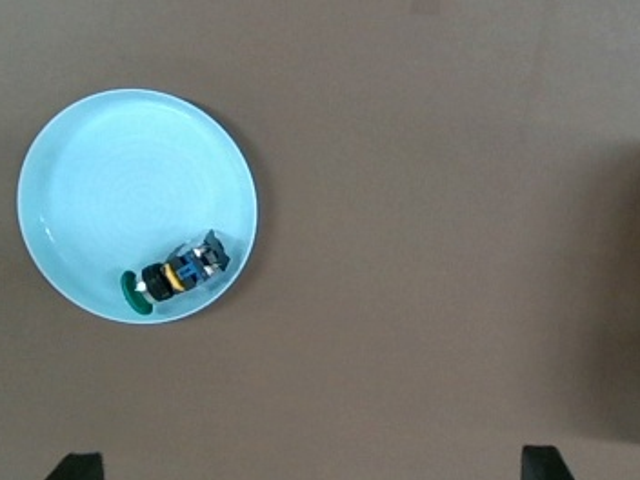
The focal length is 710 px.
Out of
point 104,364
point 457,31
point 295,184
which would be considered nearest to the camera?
point 457,31

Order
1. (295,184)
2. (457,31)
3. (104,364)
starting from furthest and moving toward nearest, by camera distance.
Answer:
(104,364), (295,184), (457,31)

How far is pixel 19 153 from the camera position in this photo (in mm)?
565

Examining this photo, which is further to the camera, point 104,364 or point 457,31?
point 104,364

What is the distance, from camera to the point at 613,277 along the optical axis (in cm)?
56.4

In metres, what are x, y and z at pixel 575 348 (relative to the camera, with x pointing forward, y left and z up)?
(0.579, -0.213, -0.090)

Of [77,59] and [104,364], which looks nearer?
[77,59]

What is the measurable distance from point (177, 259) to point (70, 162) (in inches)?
4.64

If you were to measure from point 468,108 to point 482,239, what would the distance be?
10.6 centimetres

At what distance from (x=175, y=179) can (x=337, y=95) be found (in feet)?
0.470

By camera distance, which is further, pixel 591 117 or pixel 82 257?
pixel 82 257

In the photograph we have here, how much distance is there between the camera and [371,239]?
56.7cm

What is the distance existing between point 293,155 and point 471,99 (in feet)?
0.479

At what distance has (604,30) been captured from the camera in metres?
0.519

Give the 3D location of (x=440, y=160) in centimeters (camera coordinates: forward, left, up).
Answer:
(54.9, -9.6, 6.3)

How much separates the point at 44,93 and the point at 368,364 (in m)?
0.336

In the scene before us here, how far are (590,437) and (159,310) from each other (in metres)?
0.376

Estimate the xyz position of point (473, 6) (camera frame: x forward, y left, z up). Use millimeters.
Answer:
(520, -117, 178)

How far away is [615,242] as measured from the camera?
55.7 cm

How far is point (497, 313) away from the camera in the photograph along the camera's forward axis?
22.68 inches

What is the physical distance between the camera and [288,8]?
528mm

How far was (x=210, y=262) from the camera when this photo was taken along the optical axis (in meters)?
0.543

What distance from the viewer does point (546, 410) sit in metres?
0.593
